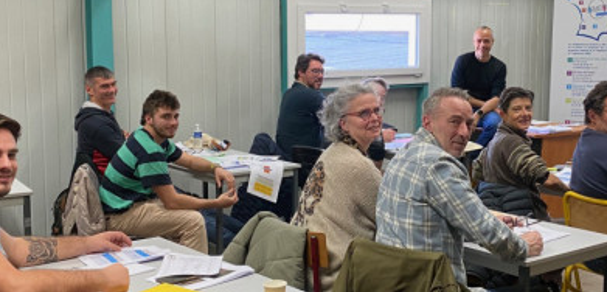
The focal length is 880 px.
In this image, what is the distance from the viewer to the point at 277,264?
311 centimetres

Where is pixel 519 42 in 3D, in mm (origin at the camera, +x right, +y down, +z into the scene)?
(2239, -1070, 9063)

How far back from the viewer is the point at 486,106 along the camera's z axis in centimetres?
718

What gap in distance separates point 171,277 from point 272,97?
4594mm

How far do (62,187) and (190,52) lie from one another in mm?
1396

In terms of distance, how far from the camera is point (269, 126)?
7.37 m

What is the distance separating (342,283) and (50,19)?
4.09 metres

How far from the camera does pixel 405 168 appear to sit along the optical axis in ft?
9.91

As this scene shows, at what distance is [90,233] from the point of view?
4063 mm

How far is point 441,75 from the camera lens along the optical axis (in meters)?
8.43

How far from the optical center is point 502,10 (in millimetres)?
8820

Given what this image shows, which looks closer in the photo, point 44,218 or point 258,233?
point 258,233

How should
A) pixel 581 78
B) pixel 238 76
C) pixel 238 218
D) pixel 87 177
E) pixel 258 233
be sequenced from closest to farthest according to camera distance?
1. pixel 258 233
2. pixel 87 177
3. pixel 238 218
4. pixel 238 76
5. pixel 581 78

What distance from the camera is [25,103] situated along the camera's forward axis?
6.11 m

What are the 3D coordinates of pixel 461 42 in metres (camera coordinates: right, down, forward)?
(1.54, -1.00, 8.52)

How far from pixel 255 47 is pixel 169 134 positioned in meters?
3.01

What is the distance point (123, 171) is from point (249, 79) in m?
3.08

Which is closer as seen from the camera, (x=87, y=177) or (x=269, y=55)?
(x=87, y=177)

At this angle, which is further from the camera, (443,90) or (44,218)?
(44,218)

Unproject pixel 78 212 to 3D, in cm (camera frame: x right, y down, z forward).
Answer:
(-103, 30, 407)

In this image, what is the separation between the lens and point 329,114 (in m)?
3.66

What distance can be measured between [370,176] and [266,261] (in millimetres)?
518

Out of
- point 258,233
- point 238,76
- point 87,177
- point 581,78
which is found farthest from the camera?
point 581,78
